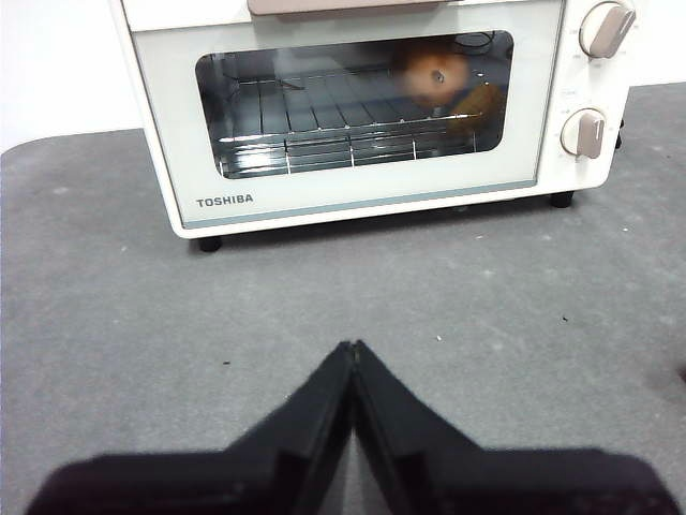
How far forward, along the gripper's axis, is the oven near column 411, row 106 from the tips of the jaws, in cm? 27
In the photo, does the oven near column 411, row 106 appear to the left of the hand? No
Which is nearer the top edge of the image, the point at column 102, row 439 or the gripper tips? The gripper tips
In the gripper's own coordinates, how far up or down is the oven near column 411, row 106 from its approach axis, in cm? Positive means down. -5
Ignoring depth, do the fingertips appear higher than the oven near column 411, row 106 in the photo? No
